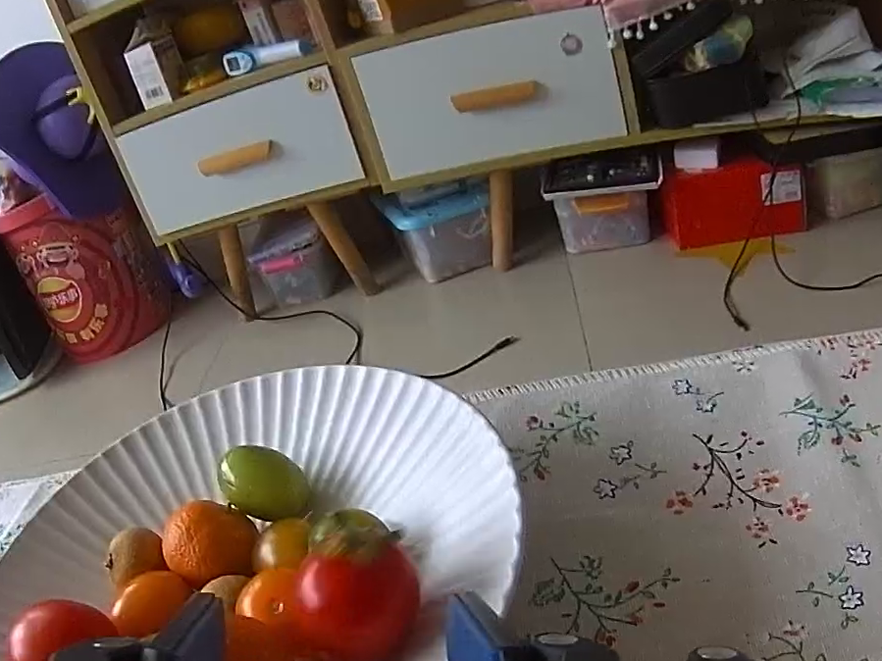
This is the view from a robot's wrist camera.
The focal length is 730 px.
Query: Which direction in the image, down or up, should the white ribbed plate @ (387, 442) be moved toward the red tomato @ (54, 624)?
A: up B: down
Result: B
Query: Which direction, right or left, would a robot push the white ribbed plate @ (387, 442) to get it to the red tomato @ (54, 624)?
A: right B: left
Result: B
Query: is the red tomato @ (54, 624) left or right of the green fruit @ (261, 483) in this picture?
A: right B: left
Result: B
Query: Is the green fruit @ (261, 483) less than 2 cm wide from edge to edge?
A: No B: Yes
Result: A
Query: With respect to the image's vertical axis, is the green fruit @ (261, 483) displaced down or up from the red tomato @ (54, 624)?
A: down B: up
Result: B
